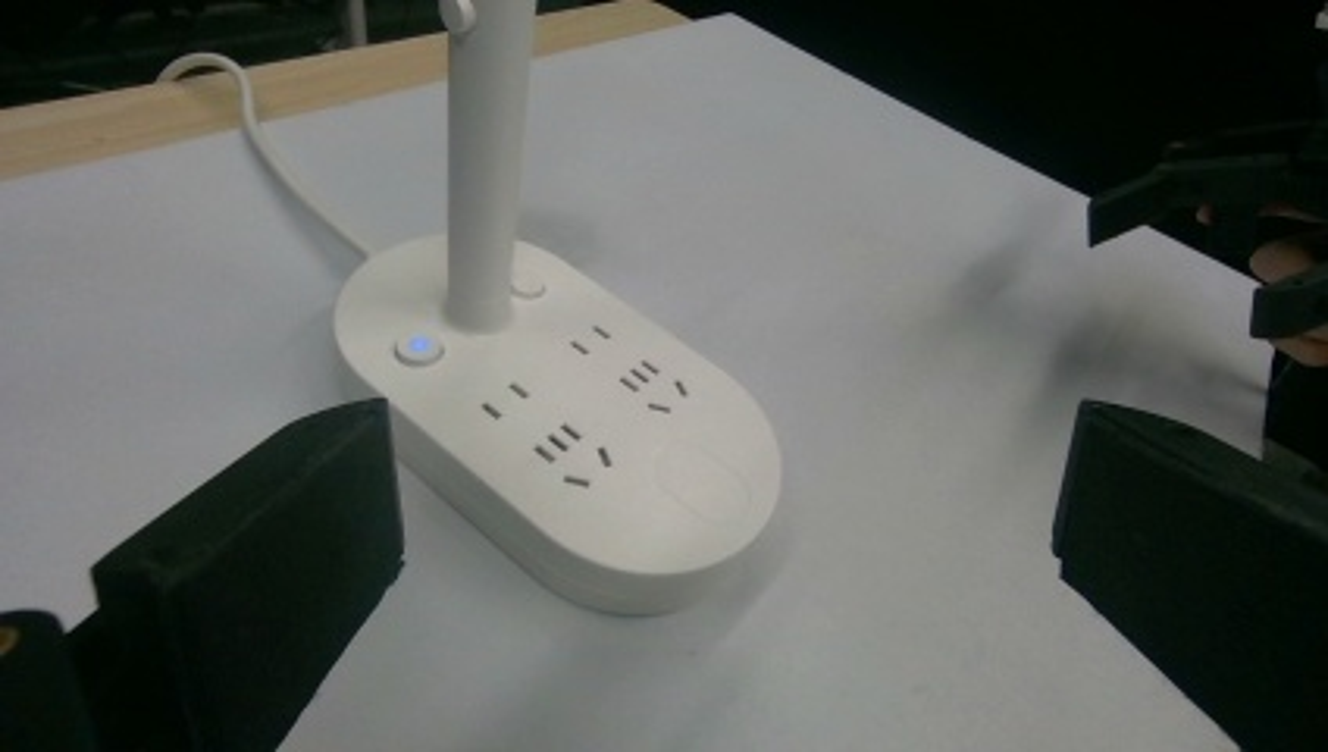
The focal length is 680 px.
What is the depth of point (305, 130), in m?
0.360
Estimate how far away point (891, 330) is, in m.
0.357
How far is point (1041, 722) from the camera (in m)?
0.227
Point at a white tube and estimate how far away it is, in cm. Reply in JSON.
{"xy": [490, 48], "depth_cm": 17.3}
